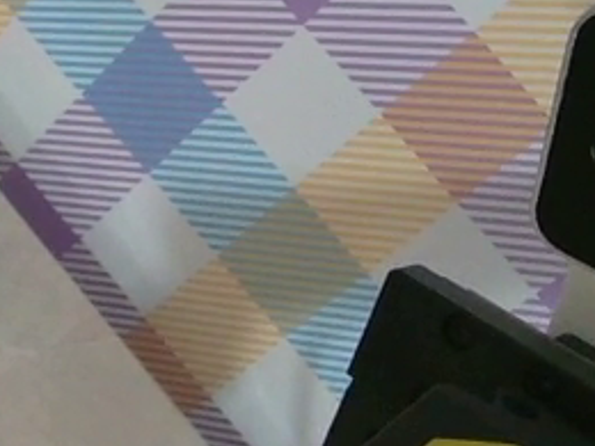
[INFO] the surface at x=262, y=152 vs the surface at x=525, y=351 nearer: The surface at x=525, y=351.
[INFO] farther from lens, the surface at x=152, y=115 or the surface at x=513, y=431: The surface at x=152, y=115.
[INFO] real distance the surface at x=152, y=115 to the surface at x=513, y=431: 0.62 meters.
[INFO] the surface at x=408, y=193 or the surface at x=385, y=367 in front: The surface at x=385, y=367.
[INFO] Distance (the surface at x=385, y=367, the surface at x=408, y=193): 0.53 meters.
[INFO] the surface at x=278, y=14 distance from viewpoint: 0.69 meters.
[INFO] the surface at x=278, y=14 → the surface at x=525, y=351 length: 0.57 meters.
